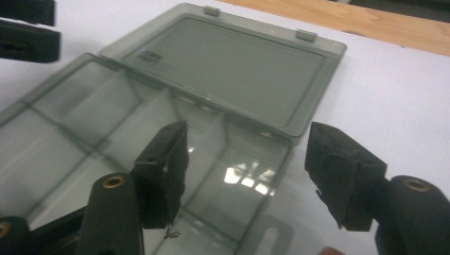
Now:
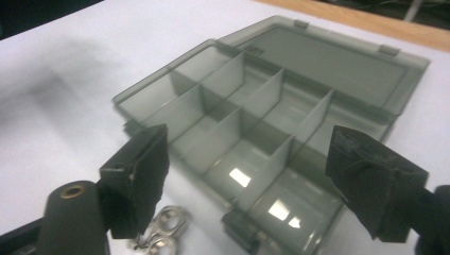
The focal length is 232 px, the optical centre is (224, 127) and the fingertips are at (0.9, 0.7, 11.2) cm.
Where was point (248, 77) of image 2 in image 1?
[143, 94]
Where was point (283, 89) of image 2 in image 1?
[178, 109]
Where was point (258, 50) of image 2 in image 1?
[155, 56]
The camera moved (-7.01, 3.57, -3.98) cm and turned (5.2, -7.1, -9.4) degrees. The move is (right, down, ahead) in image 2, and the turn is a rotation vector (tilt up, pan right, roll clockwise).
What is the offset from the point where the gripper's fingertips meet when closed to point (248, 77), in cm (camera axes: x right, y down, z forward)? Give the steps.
Match in image 1: (143, 94)
Lens distortion: small
Corrected for the turn = (143, 94) rotated by (-5.2, 7.1, 9.4) degrees = (179, 106)
Parallax in x = 179 - 248 = -69 px
Pixels from centre = 179 - 224 = -45 px
Depth = (focal length * move right - pixels from centre * move ahead) / parallax = (232 * (-7.01) - (-45) * (-3.98)) / (-69) = (-1626.32 - 179.1) / (-69) = -1805.42 / (-69) = 26.2 cm
Right of the camera = (x - centre x) * depth / focal length = (248 - 224) * 26.2 / 232 = 2.7 cm
Down from the camera = (y - centre y) * depth / focal length = (77 - 127) * 26.2 / 232 = -5.6 cm
Offset = (right, down, depth) - fingertips = (2.7, -5.6, 26.2) - (0.9, 0.7, 11.2) = (1.8, -6.3, 15.0) cm
Between the fingers? no
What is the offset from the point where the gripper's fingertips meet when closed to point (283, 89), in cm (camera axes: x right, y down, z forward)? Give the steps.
Match in image 1: (178, 109)
Lens distortion: small
Corrected for the turn = (178, 109) rotated by (-5.2, 7.1, 9.4) degrees = (209, 125)
Parallax in x = 209 - 283 = -74 px
Pixels from centre = 209 - 224 = -15 px
Depth = (focal length * move right - pixels from centre * move ahead) / parallax = (232 * (-7.01) - (-15) * (-3.98)) / (-74) = (-1626.32 - 59.7) / (-74) = -1686.02 / (-74) = 22.8 cm
Right of the camera = (x - centre x) * depth / focal length = (283 - 224) * 22.8 / 232 = 5.8 cm
Down from the camera = (y - centre y) * depth / focal length = (89 - 127) * 22.8 / 232 = -3.7 cm
Offset = (right, down, depth) - fingertips = (5.8, -3.7, 22.8) - (0.9, 0.7, 11.2) = (4.9, -4.4, 11.6) cm
Between the fingers? no
